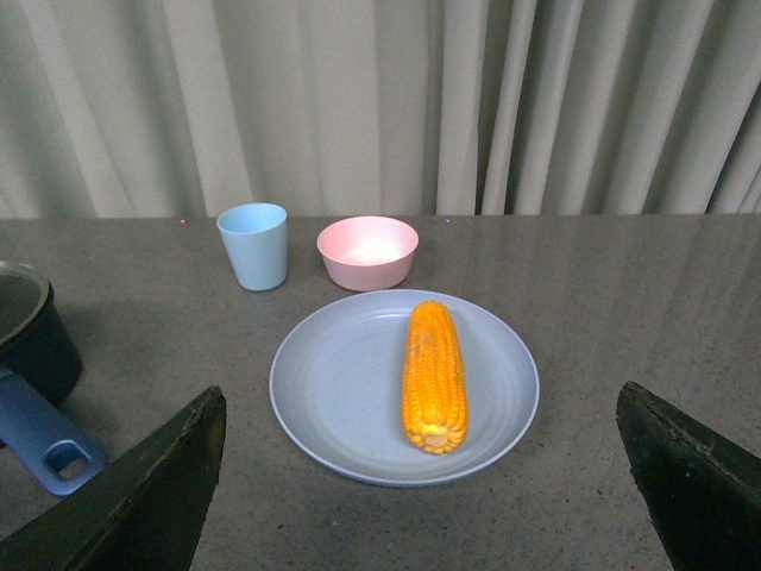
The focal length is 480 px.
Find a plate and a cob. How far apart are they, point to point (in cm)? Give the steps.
Plate: at (345, 393), depth ~ 40.6 cm
Cob: at (433, 375), depth ~ 36.3 cm
Difference in the image plane ~ 7.4 cm
Depth difference = 40.6 - 36.3 = 4.3 cm
Distance = sqrt(difference in the image plane**2 + depth difference**2) = sqrt(7.4**2 + 4.3**2) = 8.6 cm
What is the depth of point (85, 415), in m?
0.396
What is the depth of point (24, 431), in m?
0.268
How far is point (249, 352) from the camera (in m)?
0.461
